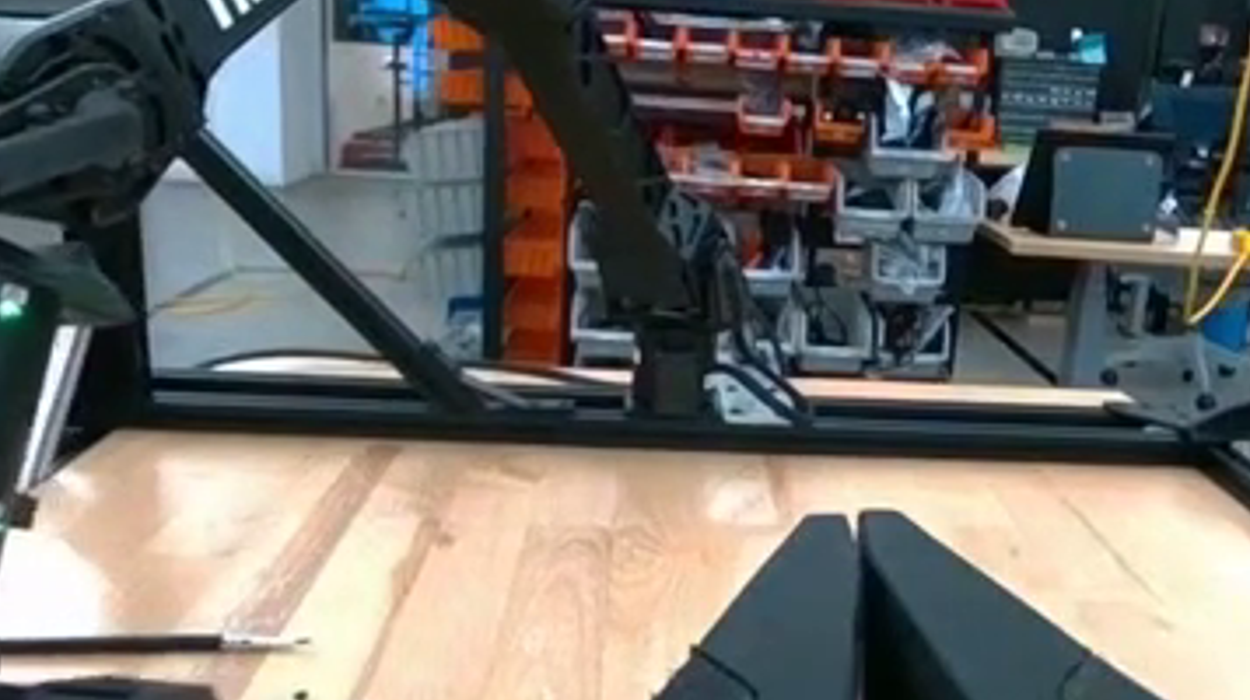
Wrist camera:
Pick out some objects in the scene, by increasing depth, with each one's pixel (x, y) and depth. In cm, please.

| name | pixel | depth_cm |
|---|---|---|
| clear plastic bin | [947, 211] | 223.7 |
| clear plastic bin | [866, 208] | 223.7 |
| clear plastic bin | [894, 271] | 226.9 |
| clear plastic bin | [835, 330] | 233.5 |
| clear plastic bin | [929, 355] | 237.7 |

